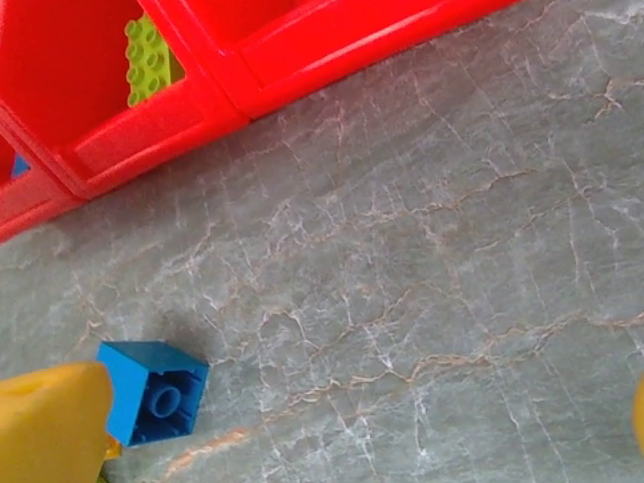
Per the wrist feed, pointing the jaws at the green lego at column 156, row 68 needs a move up.
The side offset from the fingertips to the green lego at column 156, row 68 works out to 11.3 centimetres to the left.
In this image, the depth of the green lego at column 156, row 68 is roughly 27.0 centimetres.
